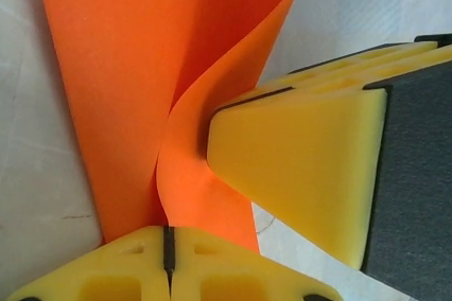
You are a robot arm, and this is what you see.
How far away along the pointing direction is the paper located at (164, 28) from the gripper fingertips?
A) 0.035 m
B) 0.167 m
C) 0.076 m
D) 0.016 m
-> D)
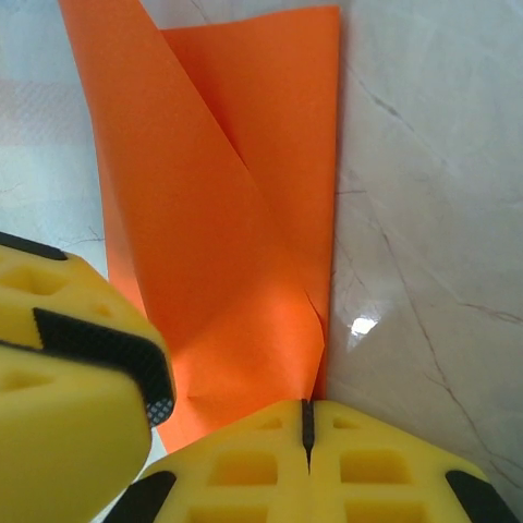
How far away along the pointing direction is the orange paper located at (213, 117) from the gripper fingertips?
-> 0.022 m
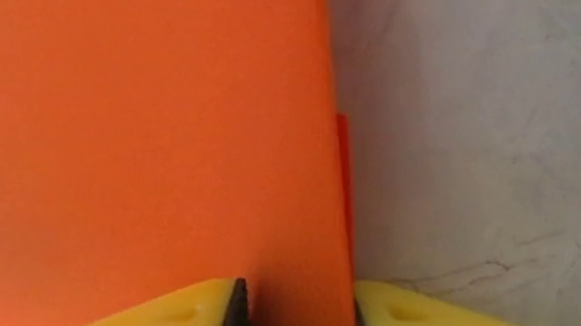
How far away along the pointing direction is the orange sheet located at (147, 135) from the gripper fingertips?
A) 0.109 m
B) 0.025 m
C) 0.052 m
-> B)
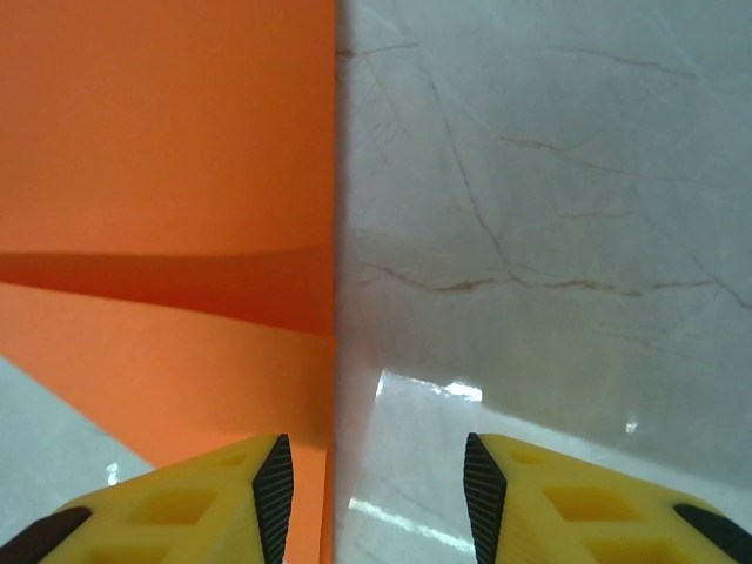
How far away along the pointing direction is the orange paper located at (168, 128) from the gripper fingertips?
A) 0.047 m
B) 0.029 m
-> A)
